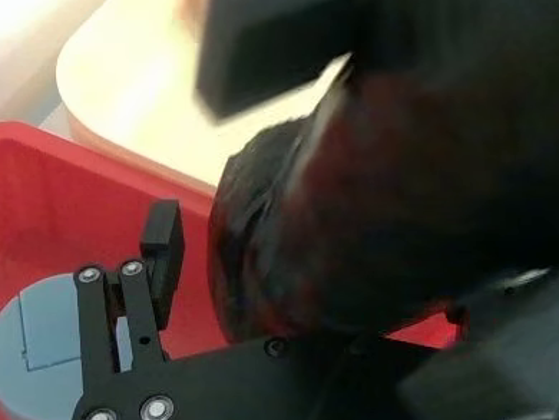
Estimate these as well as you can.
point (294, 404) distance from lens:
0.09 m
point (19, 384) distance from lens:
0.17 m
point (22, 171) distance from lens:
0.24 m
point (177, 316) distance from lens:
0.28 m
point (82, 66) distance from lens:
0.28 m
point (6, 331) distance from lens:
0.17 m
